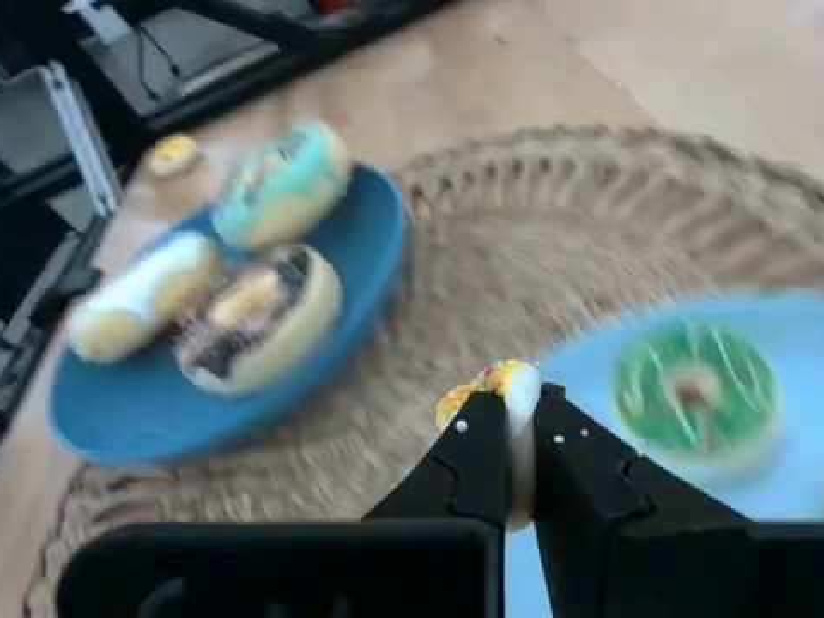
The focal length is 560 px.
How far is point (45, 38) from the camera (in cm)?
50.3
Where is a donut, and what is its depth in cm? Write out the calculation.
Position in the image: (263, 318)
Endpoints: (196, 384), (323, 257)
Size in pixels = sqrt((323 - 196)**2 + (384 - 257)**2) = 180 px
True size ~ 7.9 cm
Distance from the camera = focal length * true size / size in pixels = 560 * 7.9 / 180 = 24.6 cm
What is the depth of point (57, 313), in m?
0.415
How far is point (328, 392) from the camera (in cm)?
24.8
